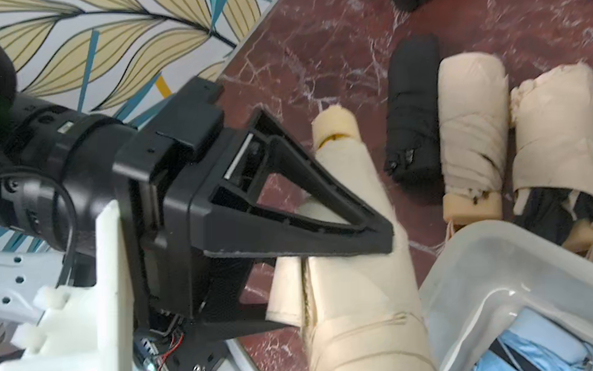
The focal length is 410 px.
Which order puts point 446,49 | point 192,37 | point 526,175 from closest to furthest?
point 526,175 < point 446,49 < point 192,37

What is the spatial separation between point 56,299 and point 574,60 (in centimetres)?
47.3

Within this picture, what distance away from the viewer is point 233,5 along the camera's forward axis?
2.397 ft

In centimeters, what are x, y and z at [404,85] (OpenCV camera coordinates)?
(11.9, -10.0, 43.4)

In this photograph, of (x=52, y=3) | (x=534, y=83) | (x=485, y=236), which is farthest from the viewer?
(x=52, y=3)

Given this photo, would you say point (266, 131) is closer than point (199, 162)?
No

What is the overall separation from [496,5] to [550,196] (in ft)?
0.863

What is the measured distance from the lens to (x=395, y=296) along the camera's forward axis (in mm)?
147

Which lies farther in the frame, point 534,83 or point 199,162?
point 534,83

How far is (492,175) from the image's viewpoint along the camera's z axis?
0.364 meters

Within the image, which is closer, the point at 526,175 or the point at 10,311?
the point at 526,175

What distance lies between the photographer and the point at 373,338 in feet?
0.448

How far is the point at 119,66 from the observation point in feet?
2.206

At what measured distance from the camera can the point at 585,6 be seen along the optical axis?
1.355ft

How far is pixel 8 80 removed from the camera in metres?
0.168

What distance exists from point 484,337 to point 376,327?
242 millimetres

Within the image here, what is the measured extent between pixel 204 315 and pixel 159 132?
0.084 metres

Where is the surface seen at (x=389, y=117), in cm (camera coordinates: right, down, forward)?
(10.4, -6.9, 44.3)

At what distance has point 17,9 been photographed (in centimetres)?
57.0

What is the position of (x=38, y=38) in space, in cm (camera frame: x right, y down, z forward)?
(-33.8, -18.0, 59.7)

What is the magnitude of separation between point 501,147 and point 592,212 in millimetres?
103

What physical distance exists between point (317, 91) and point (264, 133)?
15.89 inches

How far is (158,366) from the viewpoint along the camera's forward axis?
515mm
